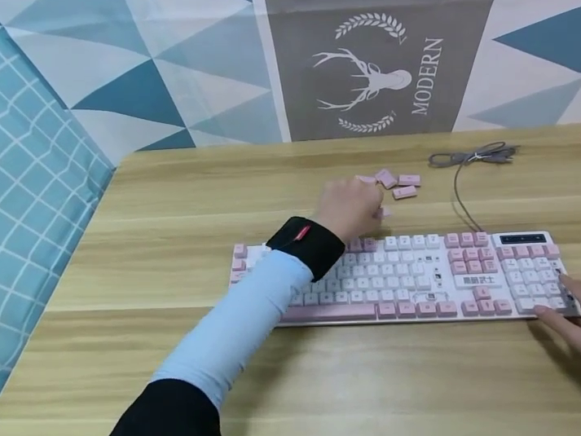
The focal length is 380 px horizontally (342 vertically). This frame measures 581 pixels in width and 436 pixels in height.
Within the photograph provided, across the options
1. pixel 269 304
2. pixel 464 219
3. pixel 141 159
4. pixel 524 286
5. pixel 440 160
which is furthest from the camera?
pixel 141 159

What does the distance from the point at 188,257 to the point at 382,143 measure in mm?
402

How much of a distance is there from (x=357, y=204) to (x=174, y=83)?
0.392 meters

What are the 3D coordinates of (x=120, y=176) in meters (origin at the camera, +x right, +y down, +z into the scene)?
(-0.313, -0.086, 0.720)

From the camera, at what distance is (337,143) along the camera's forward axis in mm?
697

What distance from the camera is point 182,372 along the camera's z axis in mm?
314

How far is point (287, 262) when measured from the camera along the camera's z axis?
1.236ft

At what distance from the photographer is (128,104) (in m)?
0.650

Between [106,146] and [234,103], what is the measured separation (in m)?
0.272

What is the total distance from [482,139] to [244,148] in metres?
0.439

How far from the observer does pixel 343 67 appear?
57.0cm

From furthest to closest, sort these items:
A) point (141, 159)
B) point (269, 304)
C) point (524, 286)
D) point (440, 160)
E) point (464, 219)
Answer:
point (141, 159)
point (440, 160)
point (464, 219)
point (524, 286)
point (269, 304)

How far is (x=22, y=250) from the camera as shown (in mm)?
565

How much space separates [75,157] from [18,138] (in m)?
0.105

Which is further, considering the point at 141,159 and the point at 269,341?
the point at 141,159

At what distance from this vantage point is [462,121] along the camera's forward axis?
0.647m

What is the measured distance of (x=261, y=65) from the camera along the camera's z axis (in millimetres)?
582

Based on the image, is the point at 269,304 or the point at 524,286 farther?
the point at 524,286

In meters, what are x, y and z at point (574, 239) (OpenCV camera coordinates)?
(0.384, 0.032, 0.489)

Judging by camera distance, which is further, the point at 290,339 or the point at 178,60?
the point at 178,60

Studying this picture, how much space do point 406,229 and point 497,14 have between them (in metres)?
0.349

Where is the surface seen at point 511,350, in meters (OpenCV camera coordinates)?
(0.254, 0.169, 0.426)

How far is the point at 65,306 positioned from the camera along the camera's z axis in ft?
1.804
